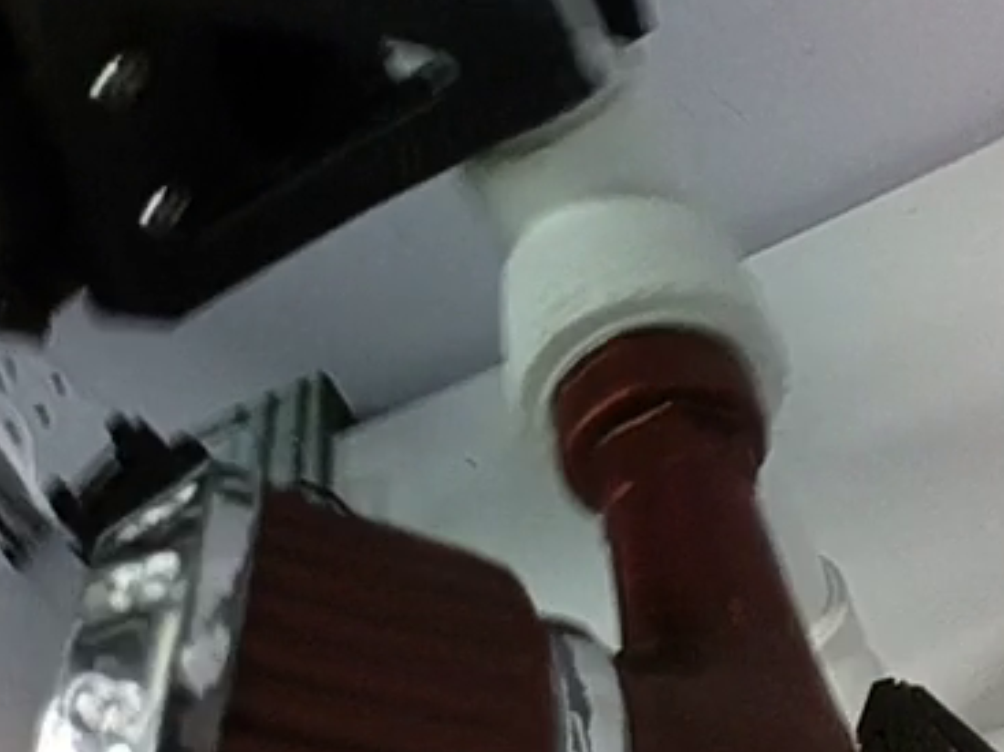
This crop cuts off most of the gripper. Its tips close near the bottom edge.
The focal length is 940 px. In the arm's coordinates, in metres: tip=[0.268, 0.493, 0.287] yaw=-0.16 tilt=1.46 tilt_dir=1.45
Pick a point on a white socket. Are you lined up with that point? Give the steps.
White socket: pixel (633, 302)
Where the gripper would land, going straight down: (564, 746)
Offset right in the picture ≈ 0.019 m
Offset up in the picture ≈ 0.046 m
Picture right, in the arm's axes = (cos(yaw), sin(yaw)) = (cos(-0.16), sin(-0.16)) = (0.987, -0.159)
Picture up, in the arm's axes = (-sin(yaw), cos(yaw)) = (0.159, 0.987)
Move = offset right × picture right + offset up × picture up = 0.019 × (0.987, -0.159) + 0.046 × (0.159, 0.987) = (0.026, 0.042) m
Goal = tip + move = (0.268, 0.493) + (0.026, 0.042) = (0.294, 0.535) m
Length of the move = √(0.026² + 0.042²) = 0.049 m
Lined up (within 0.02 m)? 0.049 ≥ 0.02, so no
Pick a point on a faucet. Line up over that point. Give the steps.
Faucet: pixel (707, 657)
Where the gripper would land, going straight down: (564, 746)
Offset right in the picture ≈ 0.020 m
Offset up in the picture ≈ -0.004 m
Picture right, in the arm's axes = (cos(yaw), sin(yaw)) = (cos(-0.16), sin(-0.16)) = (0.987, -0.159)
Picture up, in the arm's axes = (-sin(yaw), cos(yaw)) = (0.159, 0.987)
Move = offset right × picture right + offset up × picture up = 0.020 × (0.987, -0.159) + (-0.004) × (0.159, 0.987) = (0.019, -0.007) m
Goal = tip + move = (0.268, 0.493) + (0.019, -0.007) = (0.287, 0.486) m
Length of the move = √(0.019² + (-0.007)²) = 0.02025 m
Lined up before moving (within 0.02 m)? 0.02025 ≥ 0.02, so no
